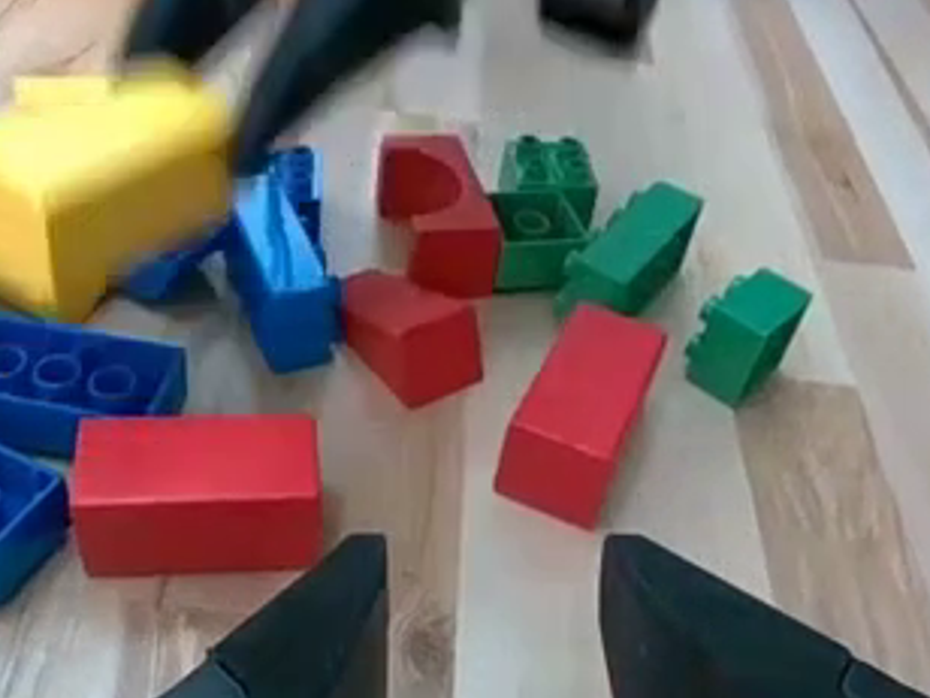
> I'm wondering whether the red block at pixel (581, 406) is less wide than 5cm. Reply YES or NO.
YES.
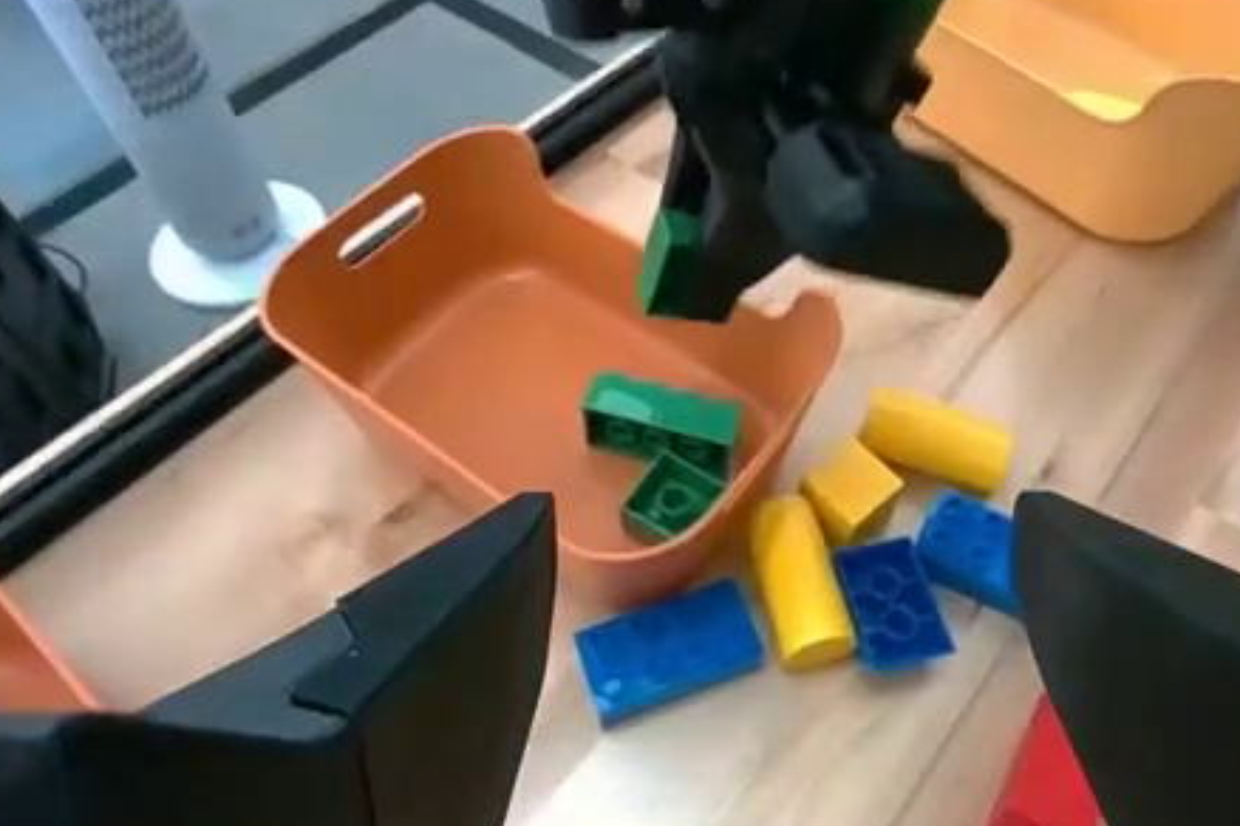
> I'm wondering whether the green block at pixel (646, 417) is less wide than 5cm. Reply YES or NO.
YES.
